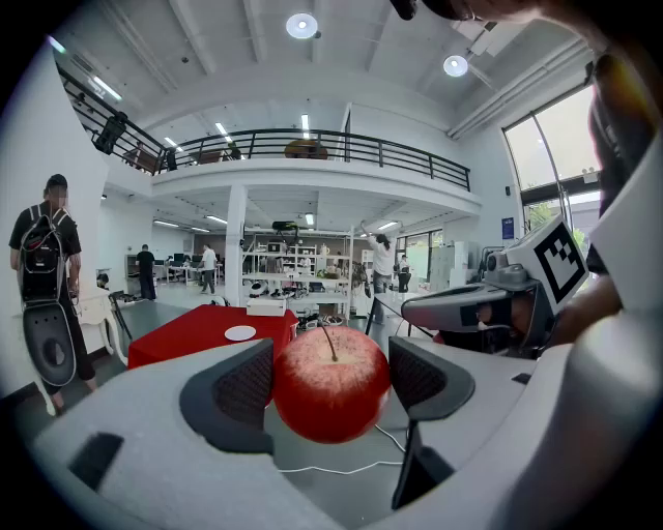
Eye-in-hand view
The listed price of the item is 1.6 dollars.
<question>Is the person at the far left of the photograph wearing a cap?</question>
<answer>Yes, a dark cap.</answer>
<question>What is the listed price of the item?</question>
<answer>1.6 dollars.</answer>
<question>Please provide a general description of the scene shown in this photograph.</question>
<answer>The view is from a gripper in a spacious, white-walled indoor area with an upper level bordered by a dark railing. A red, round fruit with a stem is held between the gripper's jaws, and a table with a red covering stands behind it. Several people and a set of white shelves are visible in the background.</answer>
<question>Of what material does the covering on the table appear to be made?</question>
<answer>The covering appears to be made of fabric.</answer>
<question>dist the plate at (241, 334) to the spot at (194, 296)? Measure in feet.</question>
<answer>15.8</answer>
